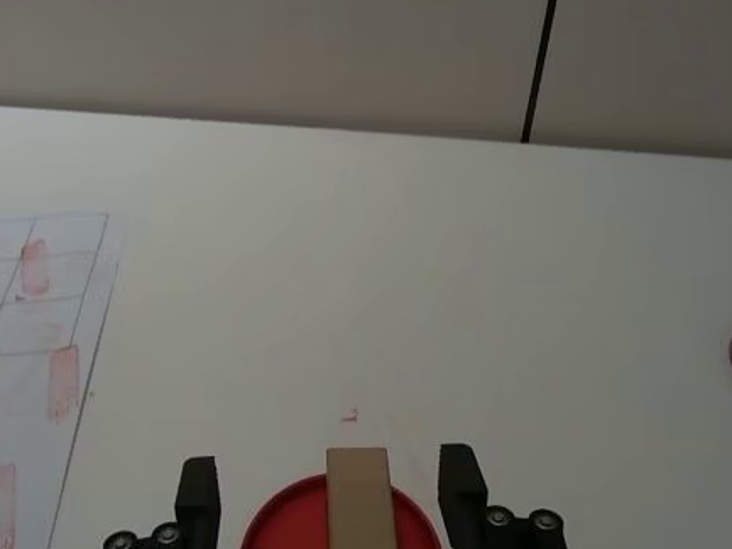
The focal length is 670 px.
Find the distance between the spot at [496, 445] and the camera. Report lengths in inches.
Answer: Approx. 9.8 inches
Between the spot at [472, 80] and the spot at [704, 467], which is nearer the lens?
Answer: The spot at [704, 467]
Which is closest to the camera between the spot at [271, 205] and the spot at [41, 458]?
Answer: The spot at [41, 458]
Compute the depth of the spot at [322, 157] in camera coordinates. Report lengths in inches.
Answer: Approx. 14.4 inches
